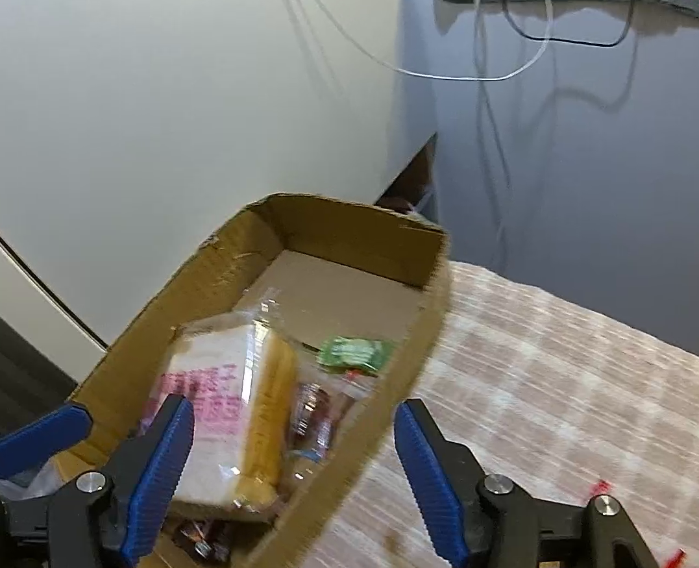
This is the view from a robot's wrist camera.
Depth estimate for the point at (511, 119), please. (in centimeters) Round it. 58 cm.
what is distance of the point at (161, 165) to the camera
(in centimeters) Round it. 30 cm.
Of the two, the point at (619, 247) and the point at (16, 310), which one is farther back? The point at (619, 247).
How far is the point at (392, 332) located from the point at (144, 0) in centimeters? Round it. 32 cm.
farther from camera: the point at (392, 332) or the point at (200, 510)? The point at (392, 332).
Can you tell how far the point at (144, 0) is from the camera in centimeters? Round it. 23 cm.
How far would I have to move to get from the point at (200, 510) to the point at (161, 165) in a straight line in centimeters? Round it. 27 cm.
